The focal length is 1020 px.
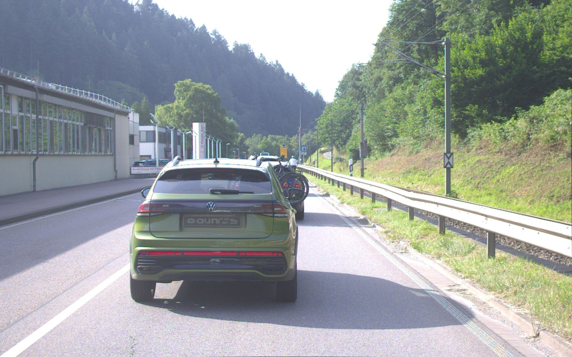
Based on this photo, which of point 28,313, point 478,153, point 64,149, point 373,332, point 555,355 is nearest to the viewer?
point 555,355

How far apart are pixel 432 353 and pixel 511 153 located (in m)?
55.7

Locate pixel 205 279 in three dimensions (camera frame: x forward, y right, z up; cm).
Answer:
(949, -73, -97)

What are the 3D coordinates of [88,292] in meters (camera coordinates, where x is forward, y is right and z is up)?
(11.51, -2.20, -1.32)

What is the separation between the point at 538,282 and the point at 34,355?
18.1ft

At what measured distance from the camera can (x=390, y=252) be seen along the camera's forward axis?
664 inches

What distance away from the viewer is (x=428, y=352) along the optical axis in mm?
8134

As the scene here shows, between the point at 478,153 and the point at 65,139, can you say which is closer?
the point at 65,139

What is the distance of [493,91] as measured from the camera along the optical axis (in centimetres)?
7283

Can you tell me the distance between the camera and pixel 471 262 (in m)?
13.7

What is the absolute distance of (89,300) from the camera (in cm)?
1083

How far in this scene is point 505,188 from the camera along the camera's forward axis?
5070cm

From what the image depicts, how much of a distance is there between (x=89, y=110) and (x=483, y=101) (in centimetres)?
3432

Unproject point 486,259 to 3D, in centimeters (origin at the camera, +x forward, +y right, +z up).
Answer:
(1349, 268, -111)

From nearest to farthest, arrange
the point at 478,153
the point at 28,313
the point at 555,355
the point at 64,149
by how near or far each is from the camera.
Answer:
the point at 555,355
the point at 28,313
the point at 64,149
the point at 478,153

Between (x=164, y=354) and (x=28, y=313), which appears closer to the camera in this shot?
(x=164, y=354)

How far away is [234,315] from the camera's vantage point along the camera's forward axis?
995 cm

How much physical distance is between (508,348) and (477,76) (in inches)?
2598

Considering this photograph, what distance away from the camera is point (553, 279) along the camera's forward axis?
36.5 feet

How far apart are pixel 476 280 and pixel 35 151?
93.5 feet

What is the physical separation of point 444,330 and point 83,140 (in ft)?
130

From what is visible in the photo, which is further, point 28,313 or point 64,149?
point 64,149

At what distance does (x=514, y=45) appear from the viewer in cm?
7283
